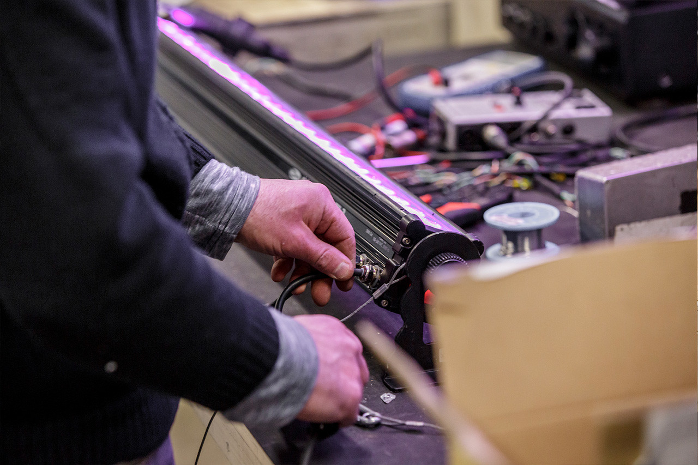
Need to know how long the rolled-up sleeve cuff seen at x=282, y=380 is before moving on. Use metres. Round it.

0.1

